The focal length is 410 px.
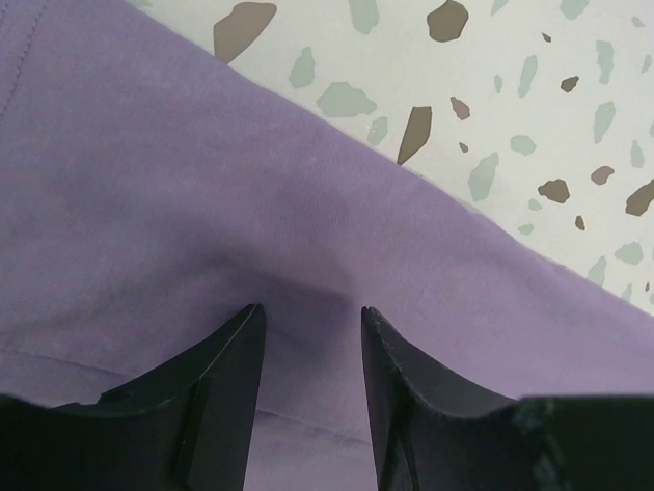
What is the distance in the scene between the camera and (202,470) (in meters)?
0.07

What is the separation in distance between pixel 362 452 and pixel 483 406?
0.443 ft

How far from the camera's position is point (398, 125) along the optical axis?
15.8cm

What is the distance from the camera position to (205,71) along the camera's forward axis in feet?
0.43

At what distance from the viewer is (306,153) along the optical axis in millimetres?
148

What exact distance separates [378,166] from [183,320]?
3.66 inches

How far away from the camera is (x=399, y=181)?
0.532 ft

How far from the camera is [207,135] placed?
136 millimetres

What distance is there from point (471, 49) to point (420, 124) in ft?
0.12

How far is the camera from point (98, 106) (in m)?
0.12

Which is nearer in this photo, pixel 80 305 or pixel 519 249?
pixel 80 305

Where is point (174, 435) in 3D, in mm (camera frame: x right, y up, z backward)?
(-23, -29, -62)

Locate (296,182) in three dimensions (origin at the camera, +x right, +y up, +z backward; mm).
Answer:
(-11, 23, -148)

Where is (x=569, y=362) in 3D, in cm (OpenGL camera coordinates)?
(13.0, -6.3, -21.2)

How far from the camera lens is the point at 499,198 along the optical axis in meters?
0.18

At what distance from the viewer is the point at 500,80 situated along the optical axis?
16.8cm

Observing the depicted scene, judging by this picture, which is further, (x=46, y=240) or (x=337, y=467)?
(x=337, y=467)

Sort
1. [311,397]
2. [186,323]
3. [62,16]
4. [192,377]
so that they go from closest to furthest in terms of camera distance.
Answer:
[192,377]
[62,16]
[186,323]
[311,397]

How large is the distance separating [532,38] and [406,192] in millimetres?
86

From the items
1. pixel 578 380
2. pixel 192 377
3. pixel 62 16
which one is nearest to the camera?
pixel 192 377

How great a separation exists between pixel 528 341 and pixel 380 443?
0.457ft

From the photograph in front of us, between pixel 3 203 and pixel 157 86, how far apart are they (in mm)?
57

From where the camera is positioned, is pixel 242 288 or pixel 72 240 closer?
pixel 72 240
